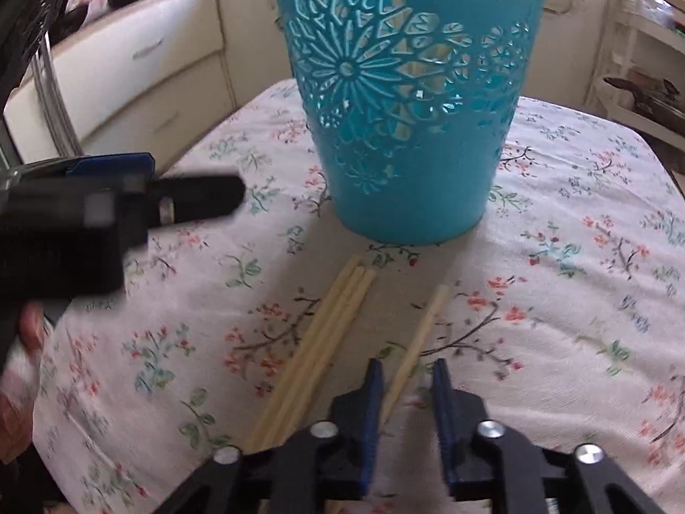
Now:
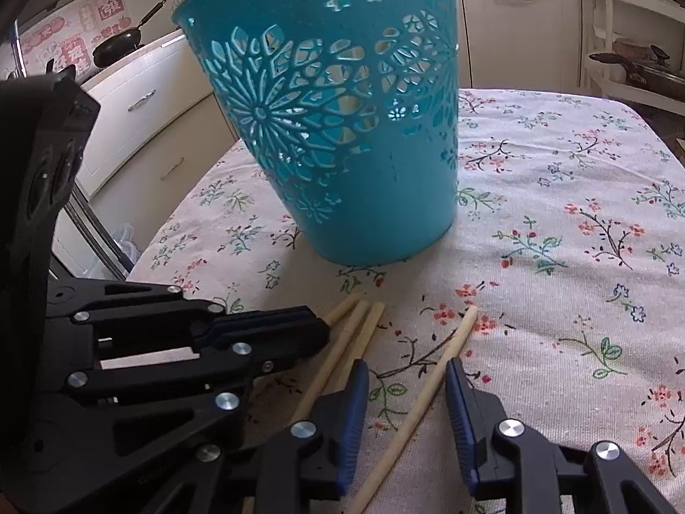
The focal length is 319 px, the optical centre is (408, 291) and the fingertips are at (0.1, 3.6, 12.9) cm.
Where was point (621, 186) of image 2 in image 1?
[632, 209]
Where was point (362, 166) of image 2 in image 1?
[432, 146]
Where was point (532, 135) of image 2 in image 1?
[554, 147]
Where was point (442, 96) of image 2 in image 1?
[513, 98]
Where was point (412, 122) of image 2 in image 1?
[487, 116]
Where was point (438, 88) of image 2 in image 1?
[513, 90]
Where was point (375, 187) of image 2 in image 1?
[436, 169]
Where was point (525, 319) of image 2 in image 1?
[551, 315]
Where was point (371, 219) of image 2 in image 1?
[421, 199]
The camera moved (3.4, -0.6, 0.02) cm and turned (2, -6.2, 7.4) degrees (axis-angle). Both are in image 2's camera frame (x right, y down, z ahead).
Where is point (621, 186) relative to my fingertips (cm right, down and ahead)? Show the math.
Same point in image 1: (632, 209)
Lens distortion: too large to triangulate
Depth by eye ≈ 18.3 cm
Right of the camera ≈ 15.3 cm
Down from the camera ≈ -7.5 cm
Offset = (right, down, depth) − fingertips = (15.3, -7.5, 18.3) − (0.1, 3.6, 12.9) = (15.2, -11.1, 5.4) cm
Between the fingers? no
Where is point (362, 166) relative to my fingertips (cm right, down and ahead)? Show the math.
Same point in image 1: (432, 146)
Lens distortion: small
With the camera's turn undone = (432, 146) rotated by (-2, 6.2, -7.4) degrees = (448, 154)
Parallax in x = 448 − 362 = 86 px
Pixels from centre = 448 − 408 = 40 px
Depth = (focal length × move right − pixels from centre × move ahead) / parallax = (319 × 3.4 − 40 × 0.02) / 86 = (1084.6 − 0.8) / 86 = 1083.8 / 86 = 12.6 cm
Right of the camera ≈ -1.9 cm
Down from the camera ≈ -5.2 cm
Offset = (right, down, depth) − fingertips = (-1.9, -5.2, 12.6) − (0.1, 3.6, 12.9) = (-2.0, -8.8, -0.3) cm
Between the fingers? no
